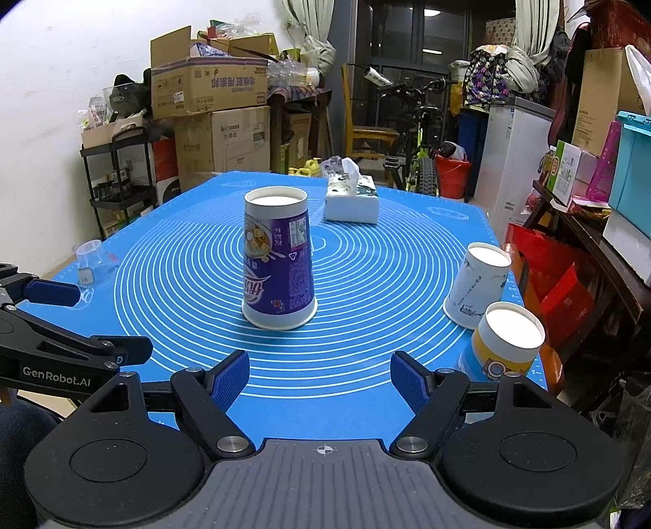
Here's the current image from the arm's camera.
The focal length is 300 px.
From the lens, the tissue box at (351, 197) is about 48.4 cm away.
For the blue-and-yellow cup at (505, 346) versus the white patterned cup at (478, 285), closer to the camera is the blue-and-yellow cup.
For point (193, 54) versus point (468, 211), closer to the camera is point (468, 211).
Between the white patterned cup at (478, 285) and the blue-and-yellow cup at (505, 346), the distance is 12.1 cm.
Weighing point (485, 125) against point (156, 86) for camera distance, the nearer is point (156, 86).
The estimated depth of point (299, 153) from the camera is 172.1 cm.
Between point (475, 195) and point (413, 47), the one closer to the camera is point (475, 195).
